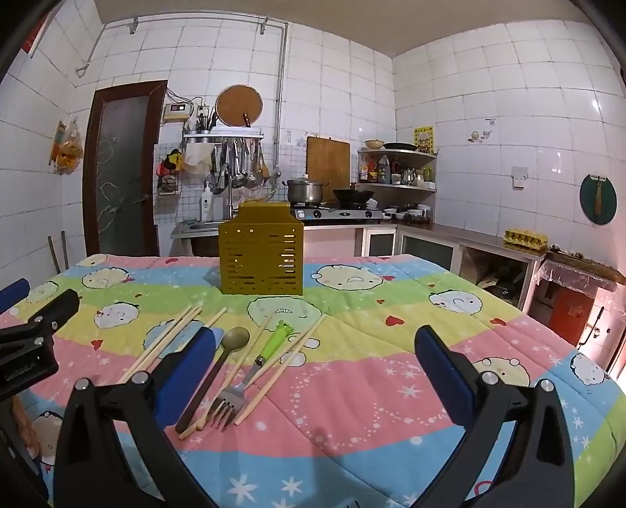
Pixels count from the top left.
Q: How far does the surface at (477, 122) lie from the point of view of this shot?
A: 57.0 inches
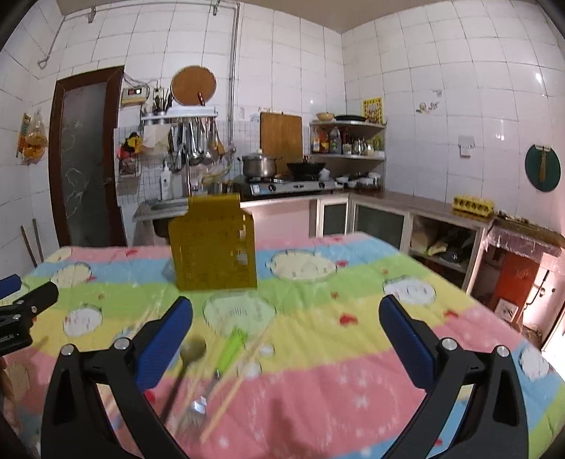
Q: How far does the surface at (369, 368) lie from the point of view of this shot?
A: 8.3 inches
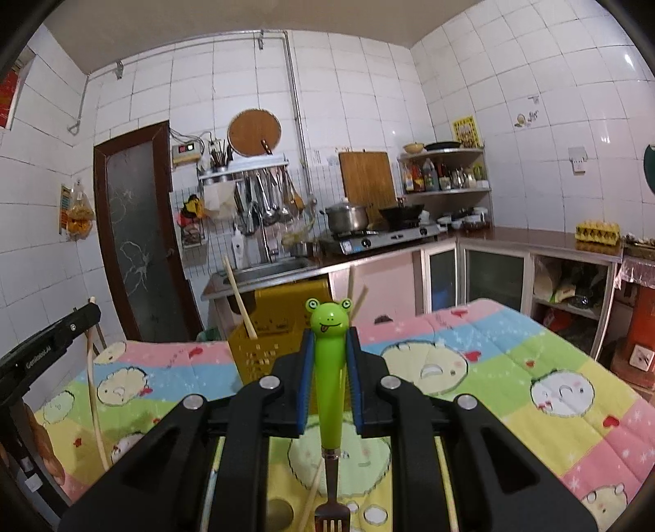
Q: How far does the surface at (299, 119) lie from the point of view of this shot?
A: 62.2 inches
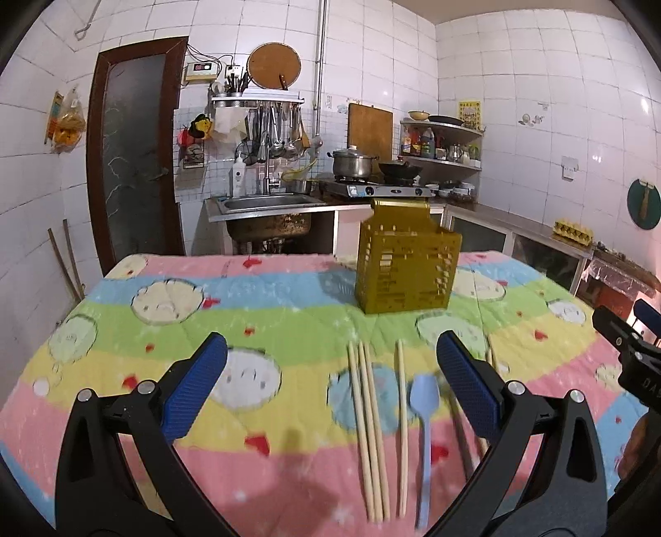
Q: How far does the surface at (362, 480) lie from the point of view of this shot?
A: 5.9 inches
